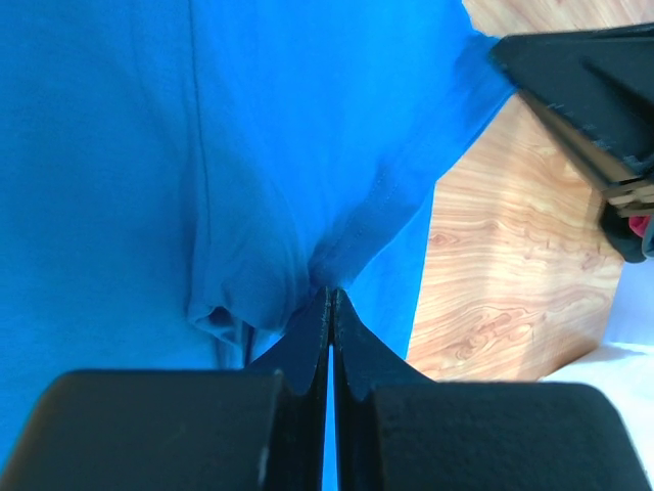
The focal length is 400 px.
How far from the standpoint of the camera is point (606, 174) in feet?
0.54

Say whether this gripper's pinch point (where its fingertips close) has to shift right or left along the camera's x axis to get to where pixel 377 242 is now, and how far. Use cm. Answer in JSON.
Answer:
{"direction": "right", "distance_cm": 2.0}

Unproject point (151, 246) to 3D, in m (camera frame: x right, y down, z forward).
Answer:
(-0.055, -0.001, 0.120)

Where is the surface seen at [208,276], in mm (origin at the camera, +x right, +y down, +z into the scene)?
(-41, 9, 132)

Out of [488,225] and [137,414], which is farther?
[488,225]

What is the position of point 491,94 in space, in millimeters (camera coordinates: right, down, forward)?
(72, -71, 183)

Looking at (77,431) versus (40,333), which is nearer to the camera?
(77,431)

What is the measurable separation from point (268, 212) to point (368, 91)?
2.75 inches

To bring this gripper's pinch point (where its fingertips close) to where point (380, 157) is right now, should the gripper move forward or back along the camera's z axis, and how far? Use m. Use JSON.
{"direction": "forward", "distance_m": 0.030}

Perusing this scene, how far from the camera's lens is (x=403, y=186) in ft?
0.61

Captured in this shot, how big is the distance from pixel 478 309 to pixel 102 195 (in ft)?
0.85

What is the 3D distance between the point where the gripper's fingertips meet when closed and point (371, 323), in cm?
5.8

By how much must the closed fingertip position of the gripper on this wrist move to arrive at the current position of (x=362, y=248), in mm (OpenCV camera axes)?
(13, -21, 24)

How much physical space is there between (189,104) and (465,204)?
0.18 meters

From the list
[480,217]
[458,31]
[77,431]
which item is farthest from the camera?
[480,217]

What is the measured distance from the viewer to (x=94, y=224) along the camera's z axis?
0.357ft

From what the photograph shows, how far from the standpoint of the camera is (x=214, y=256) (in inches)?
5.17

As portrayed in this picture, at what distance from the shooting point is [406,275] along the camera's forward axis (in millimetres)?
205

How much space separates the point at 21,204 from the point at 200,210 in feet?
0.15

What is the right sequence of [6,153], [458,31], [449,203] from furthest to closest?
1. [449,203]
2. [458,31]
3. [6,153]

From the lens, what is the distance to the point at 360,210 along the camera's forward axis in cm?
17.7

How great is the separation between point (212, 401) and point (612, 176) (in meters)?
0.18

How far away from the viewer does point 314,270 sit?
164 mm

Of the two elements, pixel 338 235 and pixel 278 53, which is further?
pixel 338 235

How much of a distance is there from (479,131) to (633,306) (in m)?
0.56

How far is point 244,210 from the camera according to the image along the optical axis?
133 millimetres

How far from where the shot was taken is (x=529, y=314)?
0.37 metres
